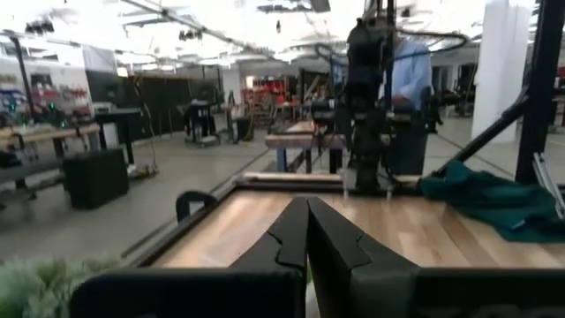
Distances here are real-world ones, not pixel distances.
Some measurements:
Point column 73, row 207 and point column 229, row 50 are 3.54 m apart.
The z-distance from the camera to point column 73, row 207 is 3.09 m.
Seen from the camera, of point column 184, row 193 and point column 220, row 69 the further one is point column 220, row 69.
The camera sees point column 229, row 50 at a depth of 5.22 m.
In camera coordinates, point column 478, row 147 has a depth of 0.67 m.
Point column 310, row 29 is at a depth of 4.96 m.
